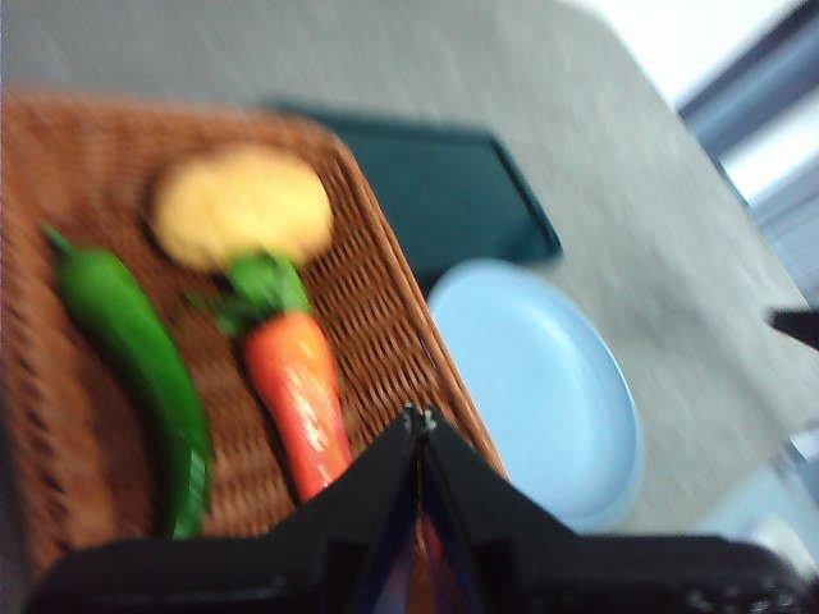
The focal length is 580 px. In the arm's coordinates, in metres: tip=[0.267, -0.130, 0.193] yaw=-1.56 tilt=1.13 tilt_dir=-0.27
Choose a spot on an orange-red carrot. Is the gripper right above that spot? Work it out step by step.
Orange-red carrot: pixel (300, 398)
Spot straight below the gripper: (206, 603)
Error right in the picture ≈ 0.013 m
Error up in the picture ≈ 0.080 m
Picture right, in the arm's axes = (cos(yaw), sin(yaw)) = (cos(-1.56), sin(-1.56)) = (0.011, -1.000)
Picture up, in the arm's axes = (-sin(yaw), cos(yaw)) = (1.000, 0.011)
Move = error right · picture right + error up · picture up = 0.013 · (0.011, -1.000) + 0.080 · (1.000, 0.011) = (0.080, -0.012) m
Target = tip + move = (0.267, -0.130) + (0.080, -0.012) = (0.347, -0.142) m
Length of the move = √(0.080² + (-0.012)²) = 0.081 m
Lined up (within 0.02 m)? 0.081 ≥ 0.02, so no
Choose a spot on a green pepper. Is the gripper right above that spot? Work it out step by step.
Green pepper: pixel (129, 346)
Spot straight below the gripper: (206, 603)
Error right in the picture ≈ -0.064 m
Error up in the picture ≈ 0.083 m
Picture right, in the arm's axes = (cos(yaw), sin(yaw)) = (cos(-1.56), sin(-1.56)) = (0.011, -1.000)
Picture up, in the arm's axes = (-sin(yaw), cos(yaw)) = (1.000, 0.011)
Move = error right · picture right + error up · picture up = -0.064 · (0.011, -1.000) + 0.083 · (1.000, 0.011) = (0.082, 0.065) m
Target = tip + move = (0.267, -0.130) + (0.082, 0.065) = (0.349, -0.065) m
Length of the move = √(0.082² + 0.065²) = 0.105 m
Lined up (within 0.02 m)? 0.105 ≥ 0.02, so no
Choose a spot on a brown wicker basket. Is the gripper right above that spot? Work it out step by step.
Brown wicker basket: pixel (385, 321)
Spot straight below the gripper: (206, 603)
Error right in the picture ≈ 0.056 m
Error up in the picture ≈ 0.141 m
Picture right, in the arm's axes = (cos(yaw), sin(yaw)) = (cos(-1.56), sin(-1.56)) = (0.011, -1.000)
Picture up, in the arm's axes = (-sin(yaw), cos(yaw)) = (1.000, 0.011)
Move = error right · picture right + error up · picture up = 0.056 · (0.011, -1.000) + 0.141 · (1.000, 0.011) = (0.142, -0.054) m
Target = tip + move = (0.267, -0.130) + (0.142, -0.054) = (0.409, -0.184) m
Length of the move = √(0.142² + (-0.054)²) = 0.152 m
Lined up (within 0.02 m)? 0.152 ≥ 0.02, so no
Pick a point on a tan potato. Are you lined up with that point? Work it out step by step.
Tan potato: pixel (243, 204)
Spot straight below the gripper: (206, 603)
Error right in the picture ≈ -0.039 m, ignoring height (the point only appears right of the landing spot because of the viewpoint)
Error up in the picture ≈ 0.160 m
Picture right, in the arm's axes = (cos(yaw), sin(yaw)) = (cos(-1.56), sin(-1.56)) = (0.011, -1.000)
Picture up, in the arm's axes = (-sin(yaw), cos(yaw)) = (1.000, 0.011)
Move = error right · picture right + error up · picture up = -0.039 · (0.011, -1.000) + 0.160 · (1.000, 0.011) = (0.160, 0.041) m
Target = tip + move = (0.267, -0.130) + (0.160, 0.041) = (0.427, -0.089) m
Length of the move = √(0.160² + 0.041²) = 0.165 m
Lined up (within 0.02 m)? 0.165 ≥ 0.02, so no
